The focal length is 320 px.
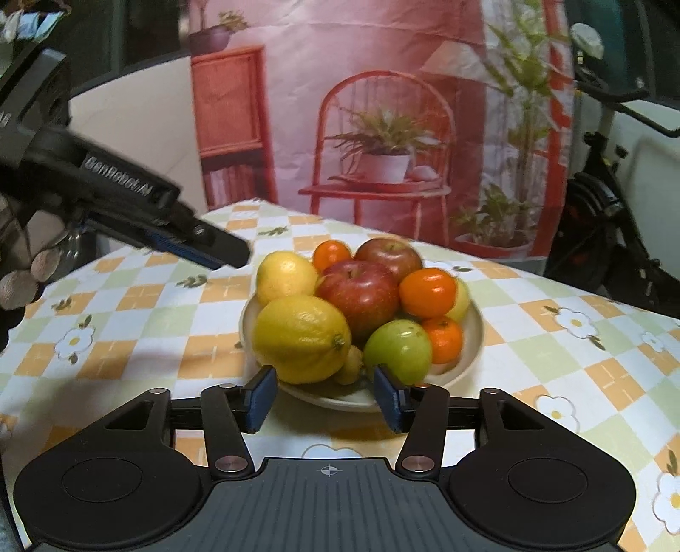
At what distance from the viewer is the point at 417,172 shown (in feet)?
2.806

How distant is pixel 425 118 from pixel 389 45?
0.240 m

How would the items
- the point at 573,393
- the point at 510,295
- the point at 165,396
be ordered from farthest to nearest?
the point at 510,295 > the point at 573,393 > the point at 165,396

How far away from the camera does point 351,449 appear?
0.173 metres

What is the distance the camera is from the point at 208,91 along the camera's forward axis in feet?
2.223

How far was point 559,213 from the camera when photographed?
92.8 centimetres

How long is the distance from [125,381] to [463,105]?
1.005 meters

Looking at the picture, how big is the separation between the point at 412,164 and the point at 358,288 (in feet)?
2.526

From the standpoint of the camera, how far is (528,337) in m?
0.245

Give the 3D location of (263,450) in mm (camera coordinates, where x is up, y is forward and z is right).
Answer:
(-92, 173, -38)

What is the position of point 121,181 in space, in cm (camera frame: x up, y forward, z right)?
(5.0, 10.9, -8.7)

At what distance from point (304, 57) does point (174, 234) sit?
78.6 centimetres

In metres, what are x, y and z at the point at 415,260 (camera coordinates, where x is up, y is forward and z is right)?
(0.031, 0.262, 0.076)

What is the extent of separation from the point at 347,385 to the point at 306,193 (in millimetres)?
754

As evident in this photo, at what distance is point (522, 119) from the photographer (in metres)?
0.760

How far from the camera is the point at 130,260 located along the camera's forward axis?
42.3cm

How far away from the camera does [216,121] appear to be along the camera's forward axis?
0.725 metres

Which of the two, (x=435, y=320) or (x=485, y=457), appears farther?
(x=435, y=320)

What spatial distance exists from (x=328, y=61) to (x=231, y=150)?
36.0 centimetres

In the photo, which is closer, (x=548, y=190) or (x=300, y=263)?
(x=300, y=263)

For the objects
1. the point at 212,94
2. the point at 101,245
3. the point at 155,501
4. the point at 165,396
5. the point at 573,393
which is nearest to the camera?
the point at 155,501

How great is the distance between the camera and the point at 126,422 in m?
0.069

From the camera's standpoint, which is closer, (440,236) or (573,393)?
(573,393)
